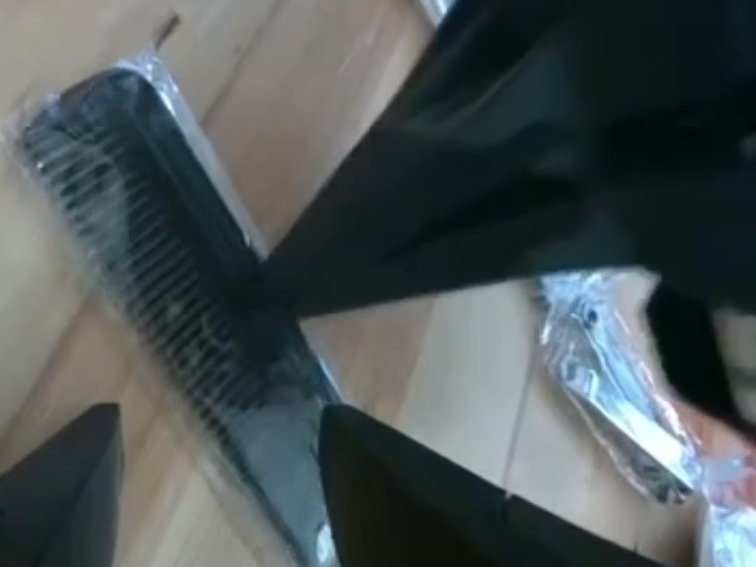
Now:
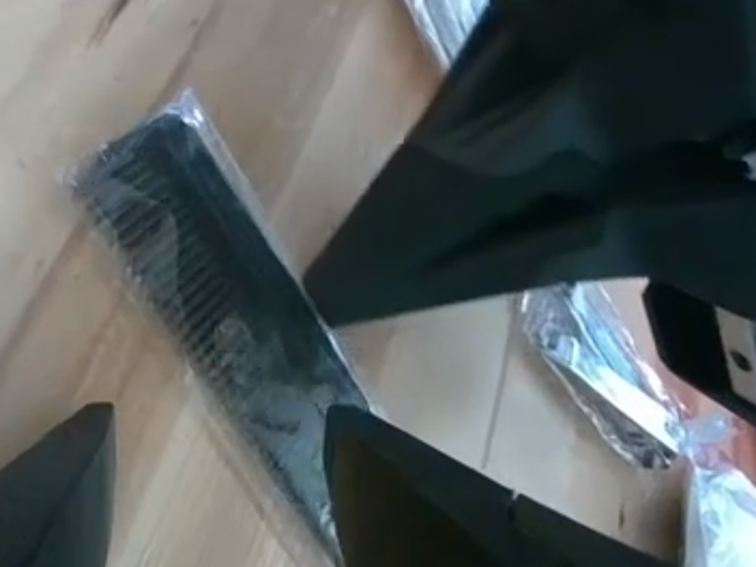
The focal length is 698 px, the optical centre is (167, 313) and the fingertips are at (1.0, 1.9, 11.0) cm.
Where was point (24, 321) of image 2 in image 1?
[65, 340]
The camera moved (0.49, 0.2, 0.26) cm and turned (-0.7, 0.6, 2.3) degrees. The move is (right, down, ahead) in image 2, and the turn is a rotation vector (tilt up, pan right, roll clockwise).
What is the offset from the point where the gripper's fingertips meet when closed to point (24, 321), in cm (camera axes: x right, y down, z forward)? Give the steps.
Match in image 1: (65, 340)
Lens distortion: small
Without the rotation = (65, 340) rotated by (0.7, -0.6, -2.3) degrees = (59, 336)
Parallax in x = 59 − 24 = 35 px
Pixels from centre = 59 − 167 = -108 px
Depth = (focal length × move right − pixels from centre × move ahead) / parallax = (698 × 0.49 − (-108) × 0.26) / 35 = (342.02 − (-28.08)) / 35 = 370.1 / 35 = 10.6 cm
Right of the camera = (x − centre x) × depth / focal length = (24 − 167) × 10.6 / 698 = -2.2 cm
Down from the camera = (y − centre y) × depth / focal length = (321 − 313) × 10.6 / 698 = 0.1 cm
Offset = (right, down, depth) − fingertips = (-2.2, 0.1, 10.6) − (1.0, 1.9, 11.0) = (-3.2, -1.8, -0.4) cm
Between the fingers? no
